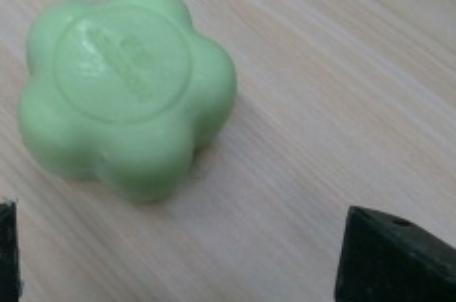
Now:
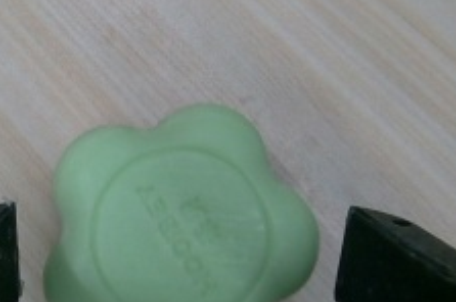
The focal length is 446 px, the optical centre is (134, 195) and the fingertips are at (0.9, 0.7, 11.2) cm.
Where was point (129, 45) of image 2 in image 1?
out of view
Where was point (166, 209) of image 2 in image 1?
[110, 44]
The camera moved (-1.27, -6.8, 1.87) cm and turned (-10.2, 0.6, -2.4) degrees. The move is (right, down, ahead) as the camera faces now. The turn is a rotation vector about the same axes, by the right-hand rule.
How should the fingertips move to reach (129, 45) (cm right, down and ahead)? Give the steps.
In image 1: out of view, so can't triangulate
Depth by eye ≈ 14.0 cm
Right of the camera = (x - centre x) · depth / focal length = (129 - 134) · 14.0 / 446 = -0.2 cm
Down from the camera = (y - centre y) · depth / focal length = (45 - 195) · 14.0 / 446 = -4.7 cm
Offset = (right, down, depth) - fingertips = (-0.2, -4.7, 14.0) - (0.9, 0.7, 11.2) = (-1.1, -5.4, 2.8) cm
Between the fingers? no
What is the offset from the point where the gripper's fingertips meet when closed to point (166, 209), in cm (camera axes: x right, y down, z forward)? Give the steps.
In image 1: (110, 44)
Lens distortion: small
Corrected for the turn = (110, 44) rotated by (10.2, -0.6, 2.4) degrees = (112, -52)
Disparity in y = -52 - 209 = -261 px
Pixels from centre = -52 - 195 = -247 px
Depth = (focal length · move down - pixels from centre · move ahead) / disparity = (446 · (-6.8) - (-247) · 1.87) / (-261) = (-3032.8 - (-461.89)) / (-261) = -2570.91 / (-261) = 9.9 cm
Right of the camera = (x - centre x) · depth / focal length = (166 - 134) · 9.9 / 446 = 0.7 cm
Down from the camera = (y - centre y) · depth / focal length = (209 - 195) · 9.9 / 446 = 0.3 cm
Offset = (right, down, depth) - fingertips = (0.7, 0.3, 9.9) - (0.9, 0.7, 11.2) = (-0.2, -0.4, -1.3) cm
Between the fingers? yes
